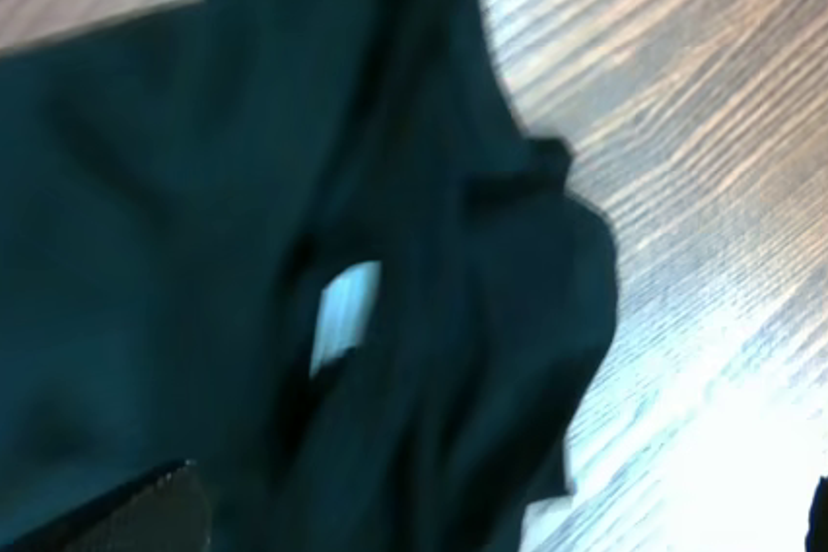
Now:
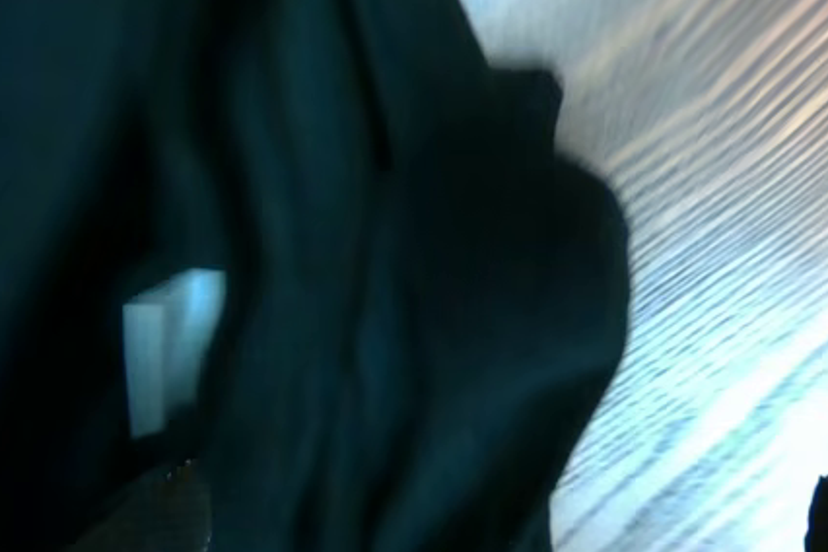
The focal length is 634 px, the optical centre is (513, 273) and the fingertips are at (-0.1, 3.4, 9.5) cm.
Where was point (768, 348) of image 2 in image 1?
[712, 339]
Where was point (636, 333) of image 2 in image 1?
[621, 326]
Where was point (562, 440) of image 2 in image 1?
[572, 398]
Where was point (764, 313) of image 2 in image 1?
[709, 313]
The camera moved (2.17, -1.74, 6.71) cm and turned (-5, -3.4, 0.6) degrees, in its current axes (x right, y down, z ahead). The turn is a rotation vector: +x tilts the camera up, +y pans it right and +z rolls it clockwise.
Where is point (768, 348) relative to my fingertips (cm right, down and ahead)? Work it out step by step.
Match in image 1: (712, 339)
Lens distortion: small
With the camera's turn undone = (712, 339) rotated by (5, 3.4, -0.6) degrees = (753, 282)
Disparity in y = 282 - 348 = -66 px
Pixels from centre = 282 - 273 = 9 px
Depth = (focal length · move down - pixels from centre · move ahead) / disparity = (634 · (-1.74) - 9 · 6.71) / (-66) = (-1103.16 - 60.39) / (-66) = -1163.55 / (-66) = 17.6 cm
Right of the camera = (x - centre x) · depth / focal length = (768 - 513) · 17.6 / 634 = 7.1 cm
Down from the camera = (y - centre y) · depth / focal length = (348 - 273) · 17.6 / 634 = 2.1 cm
From the fingertips = (right, down, depth) - fingertips = (7.1, 2.1, 17.6) - (-0.1, 3.4, 9.5) = (7.2, -1.3, 8.1) cm
Between the fingers? no
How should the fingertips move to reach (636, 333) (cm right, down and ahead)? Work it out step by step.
Match in image 1: (621, 326)
Lens distortion: small
With the camera's turn undone = (621, 326) rotated by (5, 3.4, -0.6) degrees = (660, 269)
Disparity in y = 269 - 333 = -64 px
Pixels from centre = 269 - 273 = -4 px
Depth = (focal length · move down - pixels from centre · move ahead) / disparity = (634 · (-1.74) - (-4) · 6.71) / (-64) = (-1103.16 - (-26.84)) / (-64) = -1076.32 / (-64) = 16.8 cm
Right of the camera = (x - centre x) · depth / focal length = (636 - 513) · 16.8 / 634 = 3.3 cm
Down from the camera = (y - centre y) · depth / focal length = (333 - 273) · 16.8 / 634 = 1.6 cm
From the fingertips = (right, down, depth) - fingertips = (3.3, 1.6, 16.8) - (-0.1, 3.4, 9.5) = (3.4, -1.8, 7.3) cm
Between the fingers? no
